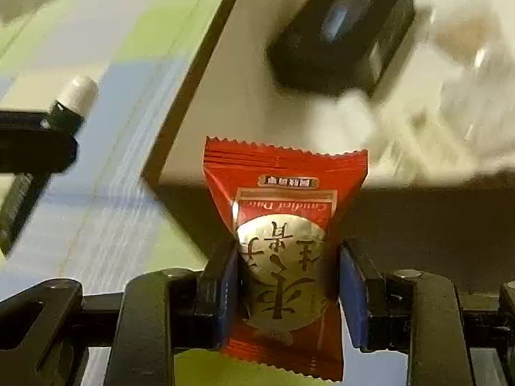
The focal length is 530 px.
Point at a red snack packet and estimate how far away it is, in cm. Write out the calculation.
Pixel: (280, 198)
Opposite edges: (269, 364), (286, 148)
Span in pixels = √((286 - 269)² + (364 - 148)²) = 217 px
Actual span ≈ 6.2 cm
Depth = focal length × actual span / span in pixels = 530 × 6.2 / 217 = 15.1 cm
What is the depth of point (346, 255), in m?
0.123
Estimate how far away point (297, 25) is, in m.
0.432
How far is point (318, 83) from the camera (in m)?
0.418
